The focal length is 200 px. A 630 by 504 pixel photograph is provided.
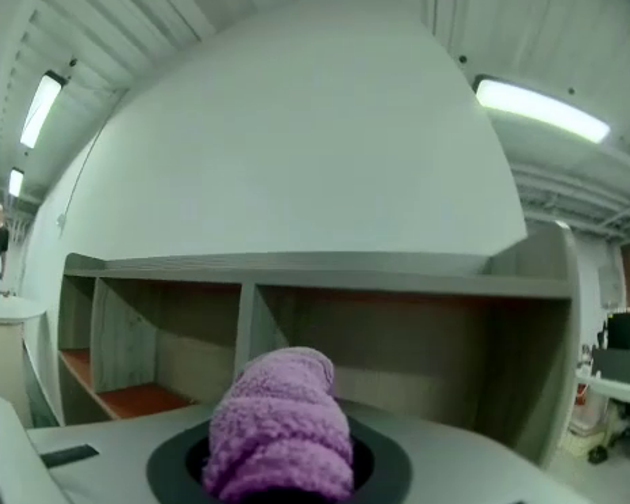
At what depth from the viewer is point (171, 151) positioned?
49.3cm

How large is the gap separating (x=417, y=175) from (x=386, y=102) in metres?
0.187

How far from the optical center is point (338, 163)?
0.342 m

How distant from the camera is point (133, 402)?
19.8 cm

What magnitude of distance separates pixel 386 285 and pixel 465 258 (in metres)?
0.170

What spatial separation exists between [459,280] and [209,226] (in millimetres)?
393

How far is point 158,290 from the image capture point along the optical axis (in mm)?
338

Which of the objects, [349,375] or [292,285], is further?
[349,375]

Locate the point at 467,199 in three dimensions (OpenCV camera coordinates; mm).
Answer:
(229, -85, 277)

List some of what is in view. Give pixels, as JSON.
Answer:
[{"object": "purple cloth", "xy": [276, 425]}, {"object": "shelf", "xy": [317, 272]}]

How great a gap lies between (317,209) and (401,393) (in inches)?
11.28

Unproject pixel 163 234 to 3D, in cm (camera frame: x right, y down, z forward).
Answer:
(-34.5, -5.1, 40.0)

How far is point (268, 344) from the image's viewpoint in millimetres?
173

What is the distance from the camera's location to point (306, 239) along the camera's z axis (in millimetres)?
314

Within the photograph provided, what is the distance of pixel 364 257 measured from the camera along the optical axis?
0.255m

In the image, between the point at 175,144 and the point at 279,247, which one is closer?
the point at 279,247

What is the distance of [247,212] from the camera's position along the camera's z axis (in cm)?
35.5
